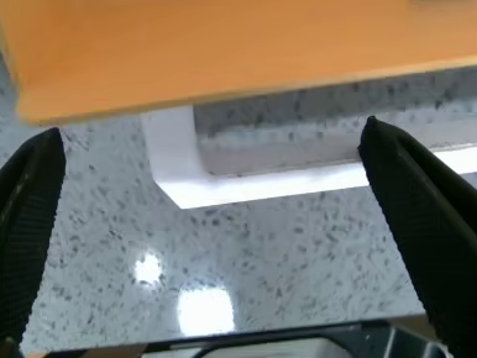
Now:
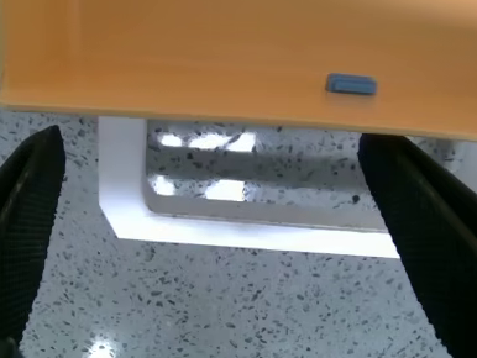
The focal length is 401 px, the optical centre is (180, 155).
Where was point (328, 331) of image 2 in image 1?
hidden
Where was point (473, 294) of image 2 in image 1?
on the gripper
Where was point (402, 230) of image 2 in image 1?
on the gripper
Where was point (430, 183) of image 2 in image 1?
on the gripper
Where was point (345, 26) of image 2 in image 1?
out of view
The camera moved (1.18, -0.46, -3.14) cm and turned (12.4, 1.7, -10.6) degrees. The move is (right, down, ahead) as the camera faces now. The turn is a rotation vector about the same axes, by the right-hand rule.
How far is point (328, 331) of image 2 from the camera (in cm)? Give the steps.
Same point in image 1: hidden, so can't triangulate
Estimated depth ≈ 20.7 cm
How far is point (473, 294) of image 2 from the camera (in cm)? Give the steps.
Same point in image 1: it moves with the camera, so can't triangulate
Estimated depth ≈ 7.4 cm
